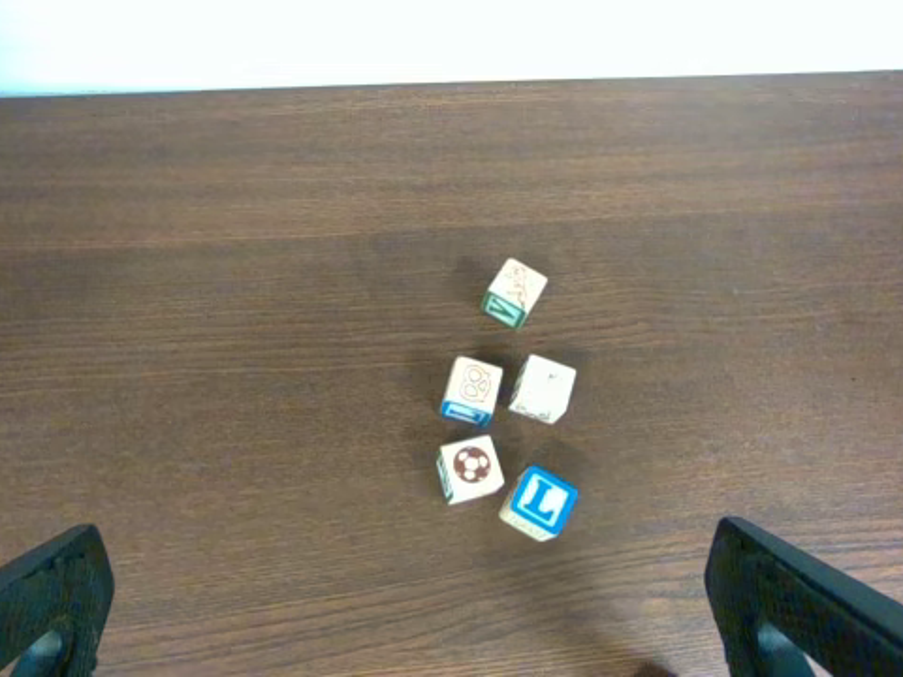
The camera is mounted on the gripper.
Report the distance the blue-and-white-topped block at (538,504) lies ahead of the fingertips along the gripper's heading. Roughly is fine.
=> 20 cm
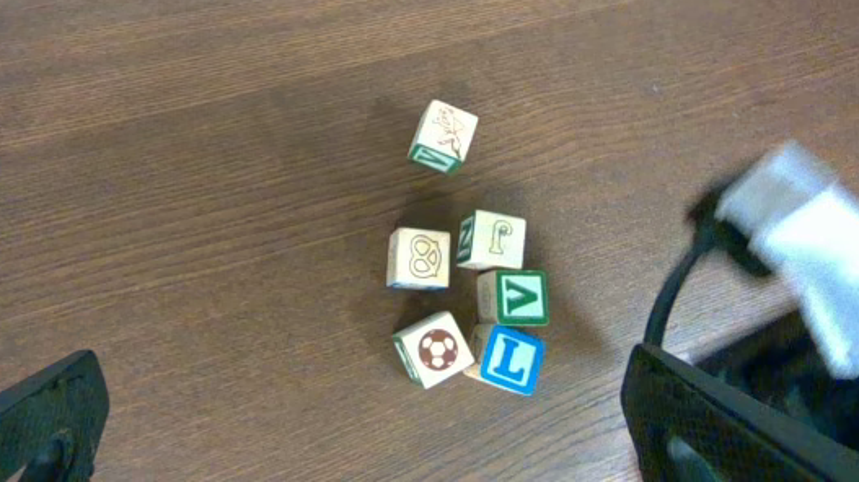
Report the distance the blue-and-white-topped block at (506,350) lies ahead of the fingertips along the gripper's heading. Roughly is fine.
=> 15 cm
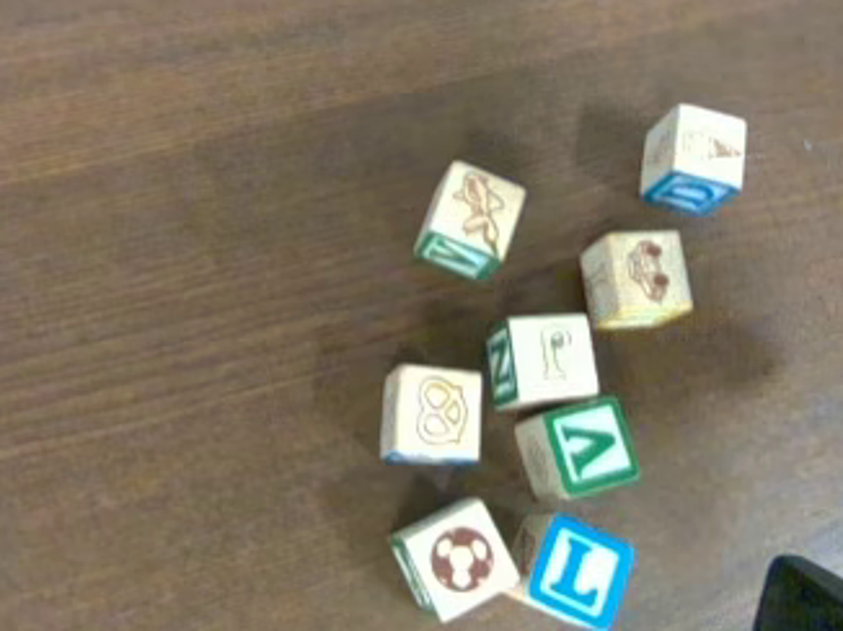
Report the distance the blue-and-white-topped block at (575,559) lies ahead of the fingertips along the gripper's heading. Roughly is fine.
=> 15 cm
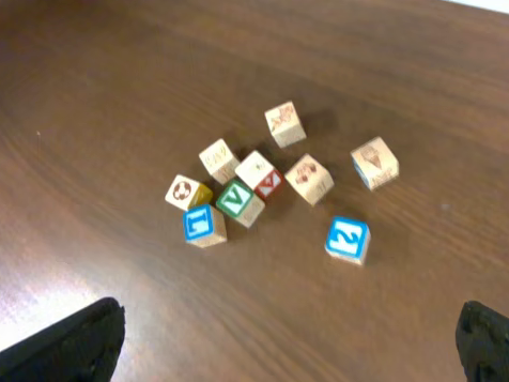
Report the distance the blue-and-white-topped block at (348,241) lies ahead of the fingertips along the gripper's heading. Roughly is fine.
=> 17 cm
